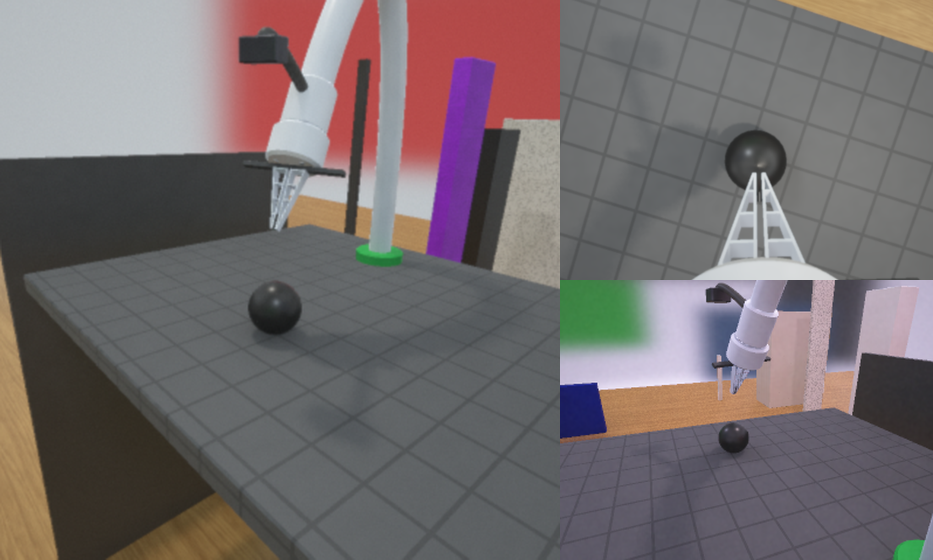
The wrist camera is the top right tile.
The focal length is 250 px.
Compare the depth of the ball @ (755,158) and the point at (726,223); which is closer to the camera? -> The ball @ (755,158) is nearer the lens.
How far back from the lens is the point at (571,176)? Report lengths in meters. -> About 0.311 m from the camera.
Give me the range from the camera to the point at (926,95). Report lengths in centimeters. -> Its depth is about 28.9 cm.
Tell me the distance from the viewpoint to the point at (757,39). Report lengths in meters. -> It's about 0.294 m away.
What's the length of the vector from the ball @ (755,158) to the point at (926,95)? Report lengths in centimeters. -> About 22.8 cm, straight-line.
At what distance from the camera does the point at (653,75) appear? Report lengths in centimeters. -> About 30.1 cm.
